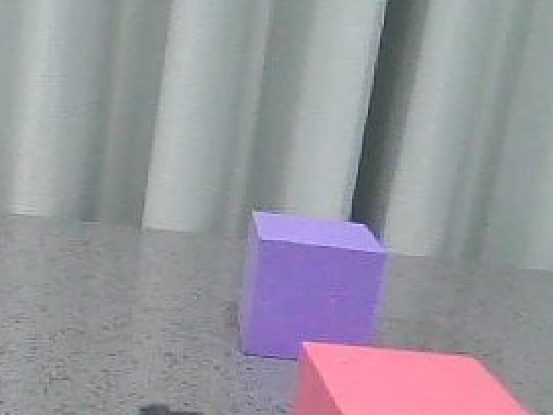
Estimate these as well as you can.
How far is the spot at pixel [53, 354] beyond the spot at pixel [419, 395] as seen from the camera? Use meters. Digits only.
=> 0.143
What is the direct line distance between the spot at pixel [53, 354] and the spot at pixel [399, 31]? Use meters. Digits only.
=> 0.390
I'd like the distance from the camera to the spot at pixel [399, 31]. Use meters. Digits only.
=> 0.735
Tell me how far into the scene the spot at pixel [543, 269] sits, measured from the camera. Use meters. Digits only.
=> 0.769
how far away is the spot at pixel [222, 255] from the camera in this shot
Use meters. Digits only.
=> 0.672
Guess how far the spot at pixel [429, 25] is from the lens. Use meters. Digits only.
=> 0.722
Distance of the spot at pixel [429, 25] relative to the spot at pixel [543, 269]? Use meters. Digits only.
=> 0.199
